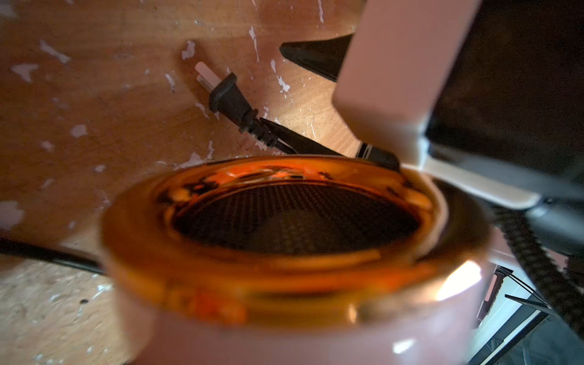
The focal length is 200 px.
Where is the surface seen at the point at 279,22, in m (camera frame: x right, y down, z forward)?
(-0.012, -0.115, 0.162)

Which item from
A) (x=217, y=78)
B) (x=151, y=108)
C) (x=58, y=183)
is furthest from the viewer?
(x=217, y=78)

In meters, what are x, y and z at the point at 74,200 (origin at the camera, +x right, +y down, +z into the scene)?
(-0.098, 0.010, 0.091)

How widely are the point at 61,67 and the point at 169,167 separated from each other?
0.06 meters

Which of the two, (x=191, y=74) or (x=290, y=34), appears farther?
(x=290, y=34)

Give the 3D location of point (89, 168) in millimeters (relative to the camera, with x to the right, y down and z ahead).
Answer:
(-93, -3, 92)

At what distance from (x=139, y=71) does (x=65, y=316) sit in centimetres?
11.5

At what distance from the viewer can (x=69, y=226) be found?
9.1cm

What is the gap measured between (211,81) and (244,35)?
0.133ft

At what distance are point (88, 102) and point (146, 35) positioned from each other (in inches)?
1.53

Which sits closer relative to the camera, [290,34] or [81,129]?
[81,129]

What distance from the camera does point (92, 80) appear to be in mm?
86

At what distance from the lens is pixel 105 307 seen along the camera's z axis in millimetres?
110

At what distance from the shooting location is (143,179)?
109mm

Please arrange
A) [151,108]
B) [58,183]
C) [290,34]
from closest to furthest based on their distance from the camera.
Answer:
[58,183]
[151,108]
[290,34]

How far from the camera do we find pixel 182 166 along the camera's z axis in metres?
0.13

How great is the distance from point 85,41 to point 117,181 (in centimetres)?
5.7

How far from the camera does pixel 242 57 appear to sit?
142 mm

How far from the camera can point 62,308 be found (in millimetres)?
96

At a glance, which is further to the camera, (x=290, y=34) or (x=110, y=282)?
(x=290, y=34)

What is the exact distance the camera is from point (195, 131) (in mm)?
128

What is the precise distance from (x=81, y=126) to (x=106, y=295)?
0.272 ft

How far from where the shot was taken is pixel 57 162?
8.4 cm
